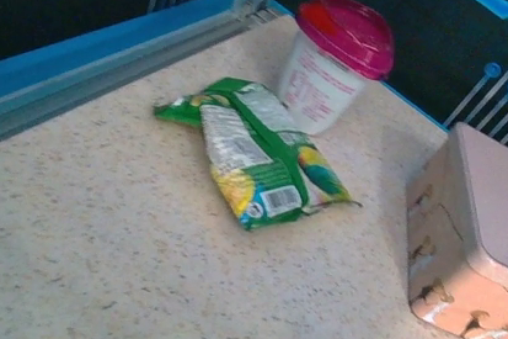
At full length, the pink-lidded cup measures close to 120 millimeters.
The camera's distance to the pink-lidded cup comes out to 401 millimeters.
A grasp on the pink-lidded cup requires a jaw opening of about 78 millimeters.
